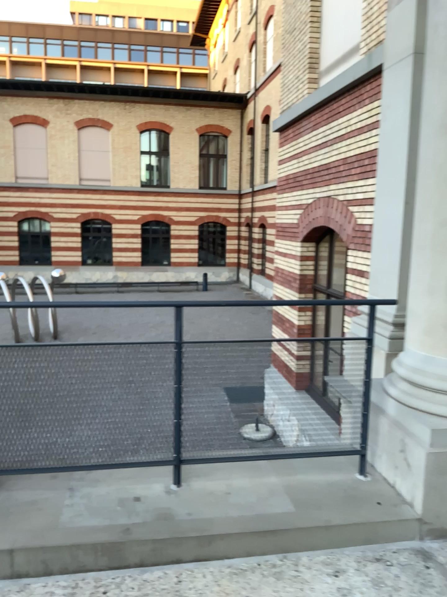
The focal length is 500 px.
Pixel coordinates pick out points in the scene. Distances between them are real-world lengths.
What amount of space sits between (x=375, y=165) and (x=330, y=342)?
2596 millimetres

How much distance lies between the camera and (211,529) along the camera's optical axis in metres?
2.37

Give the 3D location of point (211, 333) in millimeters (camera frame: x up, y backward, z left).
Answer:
(-221, -2664, 57)

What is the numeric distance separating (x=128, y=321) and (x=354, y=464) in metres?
1.56

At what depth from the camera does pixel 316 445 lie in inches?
112

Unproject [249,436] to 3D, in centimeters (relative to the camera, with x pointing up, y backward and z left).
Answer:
(-79, -276, -15)

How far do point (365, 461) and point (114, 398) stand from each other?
1.50m

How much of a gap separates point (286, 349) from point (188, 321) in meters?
0.55

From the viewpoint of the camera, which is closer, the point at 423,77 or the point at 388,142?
the point at 423,77

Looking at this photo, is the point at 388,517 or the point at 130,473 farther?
the point at 130,473

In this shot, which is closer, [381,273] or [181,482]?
[181,482]

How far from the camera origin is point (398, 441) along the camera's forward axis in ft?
9.14

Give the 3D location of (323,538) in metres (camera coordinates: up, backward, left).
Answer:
(-1.19, -2.43, -0.49)

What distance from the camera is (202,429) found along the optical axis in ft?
8.96

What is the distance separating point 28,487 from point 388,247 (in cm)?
346

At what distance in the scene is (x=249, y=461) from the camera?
295 centimetres

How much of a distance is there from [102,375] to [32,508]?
0.71m

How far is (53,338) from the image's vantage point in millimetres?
2504

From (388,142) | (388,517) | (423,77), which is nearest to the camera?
(388,517)

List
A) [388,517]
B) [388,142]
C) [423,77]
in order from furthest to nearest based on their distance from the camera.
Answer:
1. [388,142]
2. [423,77]
3. [388,517]

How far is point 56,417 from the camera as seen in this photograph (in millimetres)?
2572

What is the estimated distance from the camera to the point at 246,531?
2.40 meters

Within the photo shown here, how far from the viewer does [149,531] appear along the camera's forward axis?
2.32 metres
